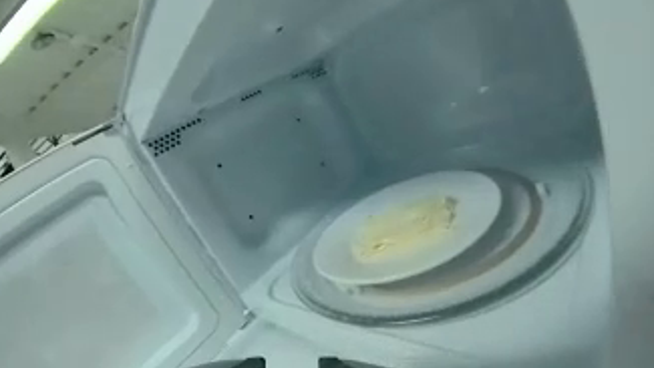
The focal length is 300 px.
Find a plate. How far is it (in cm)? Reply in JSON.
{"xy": [411, 228], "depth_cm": 20.7}
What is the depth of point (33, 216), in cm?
19.0
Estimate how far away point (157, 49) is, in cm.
13.4
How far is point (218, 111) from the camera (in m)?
0.285
